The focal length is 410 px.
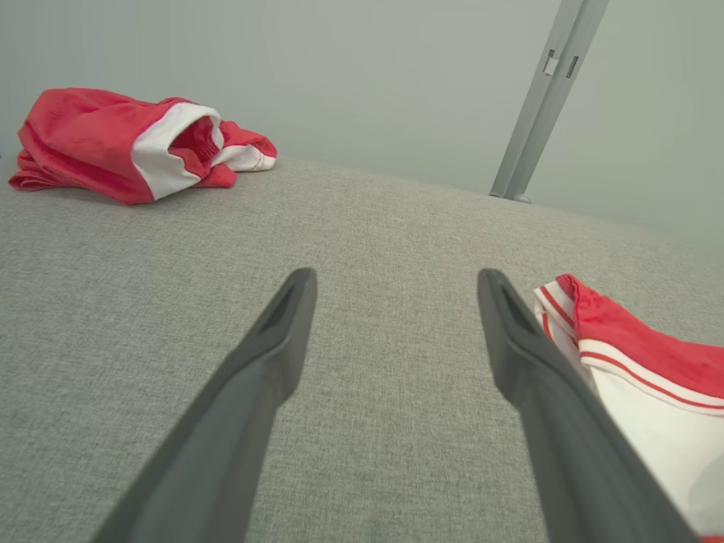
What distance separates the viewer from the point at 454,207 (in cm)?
38.8

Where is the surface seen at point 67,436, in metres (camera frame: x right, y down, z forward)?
(-0.122, 0.069, 0.170)

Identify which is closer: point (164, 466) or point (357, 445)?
point (164, 466)

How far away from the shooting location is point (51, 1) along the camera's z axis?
557 millimetres

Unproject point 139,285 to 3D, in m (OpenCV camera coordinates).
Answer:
(-0.128, 0.008, 0.238)

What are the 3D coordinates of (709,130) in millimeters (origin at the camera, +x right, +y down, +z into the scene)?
(543, -221, 577)

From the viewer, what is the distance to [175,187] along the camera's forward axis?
299mm

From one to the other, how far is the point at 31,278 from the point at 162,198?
0.105m

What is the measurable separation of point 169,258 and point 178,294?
0.035m

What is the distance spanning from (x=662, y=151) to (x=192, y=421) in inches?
30.43

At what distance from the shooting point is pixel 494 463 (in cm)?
18.9

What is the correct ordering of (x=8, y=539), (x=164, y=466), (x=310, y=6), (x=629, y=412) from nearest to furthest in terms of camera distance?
(x=164, y=466), (x=8, y=539), (x=629, y=412), (x=310, y=6)

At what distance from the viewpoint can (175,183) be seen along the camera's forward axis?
29.7cm

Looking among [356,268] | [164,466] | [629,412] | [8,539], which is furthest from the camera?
[356,268]

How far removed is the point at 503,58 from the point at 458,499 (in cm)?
58.0

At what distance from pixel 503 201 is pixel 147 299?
1.157 ft

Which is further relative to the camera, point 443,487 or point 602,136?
point 602,136

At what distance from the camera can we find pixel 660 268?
354 mm

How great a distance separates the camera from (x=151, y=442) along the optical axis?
0.174 meters

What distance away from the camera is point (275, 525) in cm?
15.9

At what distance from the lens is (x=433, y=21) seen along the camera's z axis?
53.9cm

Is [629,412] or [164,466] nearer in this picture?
[164,466]

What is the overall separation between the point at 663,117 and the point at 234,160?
2.067 ft
